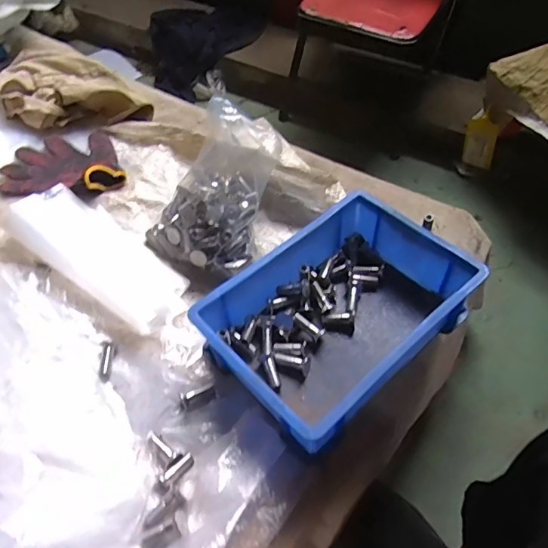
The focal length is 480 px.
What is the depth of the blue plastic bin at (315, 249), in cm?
47.5
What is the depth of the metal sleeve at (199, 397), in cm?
46.7
